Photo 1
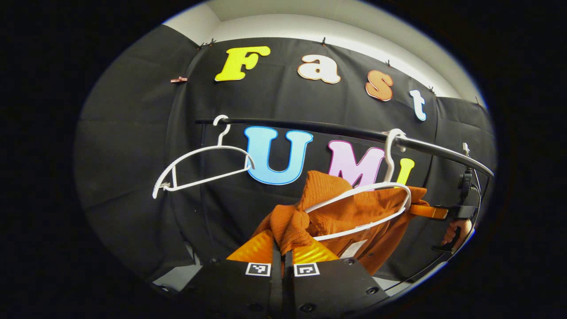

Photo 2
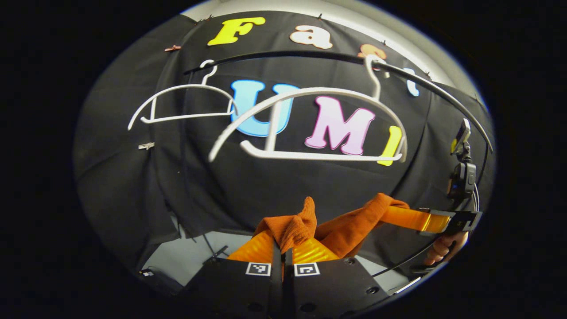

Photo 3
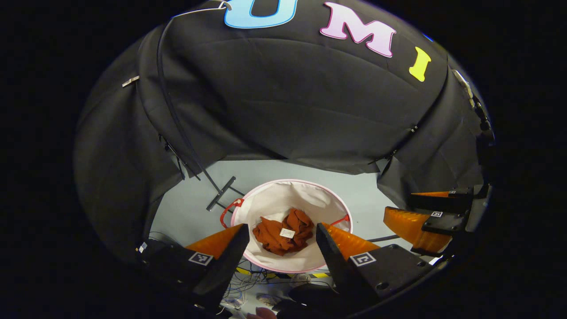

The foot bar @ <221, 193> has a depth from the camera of 35.9 inches.
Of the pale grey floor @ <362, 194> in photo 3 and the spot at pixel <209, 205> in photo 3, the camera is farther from the pale grey floor @ <362, 194> in photo 3.
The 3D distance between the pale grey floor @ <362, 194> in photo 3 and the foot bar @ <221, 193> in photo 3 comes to 46.2 inches.
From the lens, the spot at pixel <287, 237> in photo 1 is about 3.9 inches away.
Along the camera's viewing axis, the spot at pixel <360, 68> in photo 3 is 15.9 inches out.
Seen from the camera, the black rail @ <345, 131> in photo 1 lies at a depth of 7.7 inches.
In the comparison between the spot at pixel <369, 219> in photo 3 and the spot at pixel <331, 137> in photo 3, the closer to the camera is the spot at pixel <331, 137> in photo 3.
